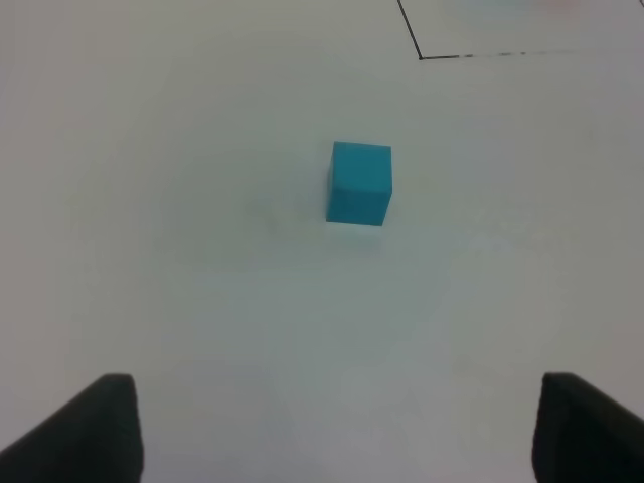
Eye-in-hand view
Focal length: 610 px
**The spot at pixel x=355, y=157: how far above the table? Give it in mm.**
41 mm

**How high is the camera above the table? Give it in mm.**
349 mm

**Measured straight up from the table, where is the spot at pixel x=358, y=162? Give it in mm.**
41 mm

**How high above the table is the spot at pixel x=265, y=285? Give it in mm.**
0 mm

